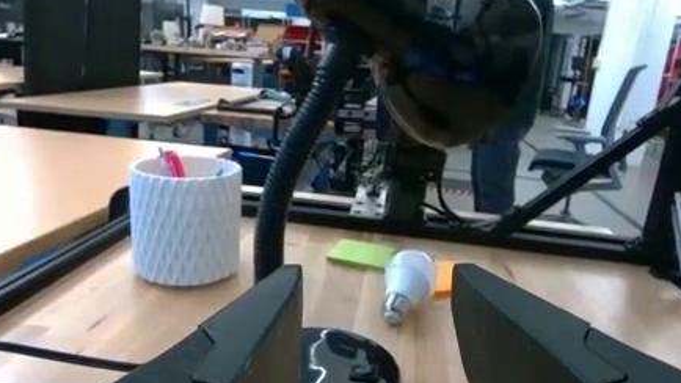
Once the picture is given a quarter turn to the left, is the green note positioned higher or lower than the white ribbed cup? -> higher
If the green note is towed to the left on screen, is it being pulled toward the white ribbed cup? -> yes
